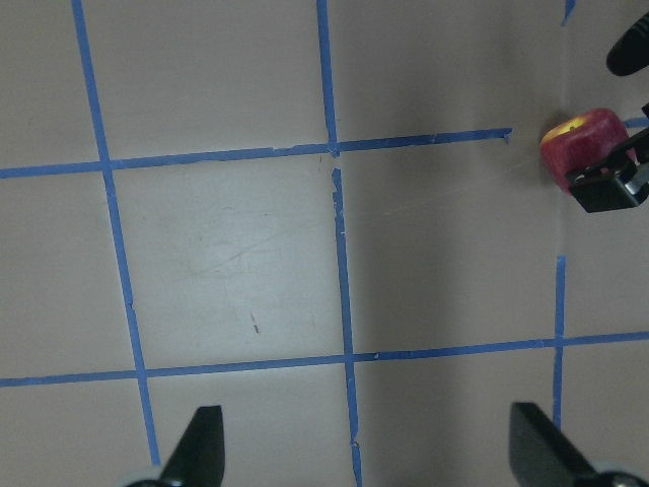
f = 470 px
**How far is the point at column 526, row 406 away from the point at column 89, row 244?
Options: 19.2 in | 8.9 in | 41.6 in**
19.2 in

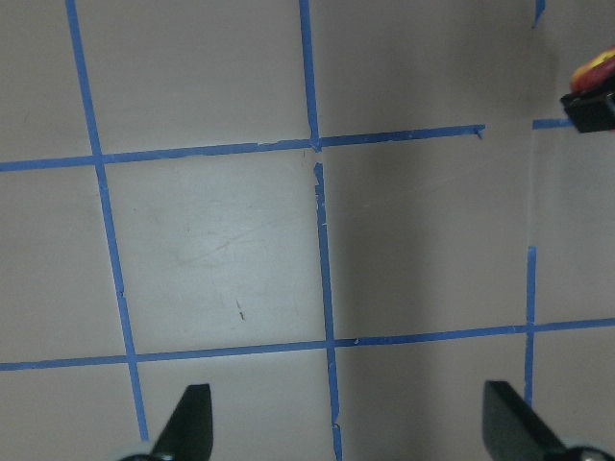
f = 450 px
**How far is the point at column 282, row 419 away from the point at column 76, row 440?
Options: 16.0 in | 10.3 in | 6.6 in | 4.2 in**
10.3 in

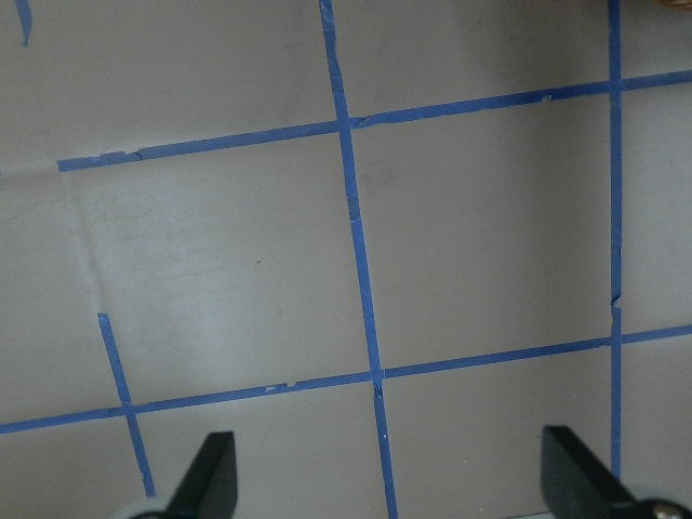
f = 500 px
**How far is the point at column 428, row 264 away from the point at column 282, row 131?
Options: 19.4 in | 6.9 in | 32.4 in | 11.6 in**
6.9 in

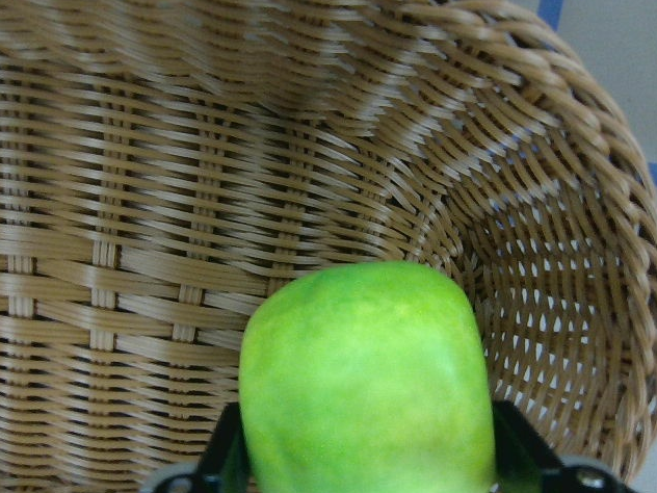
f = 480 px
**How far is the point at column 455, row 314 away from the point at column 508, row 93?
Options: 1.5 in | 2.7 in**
2.7 in

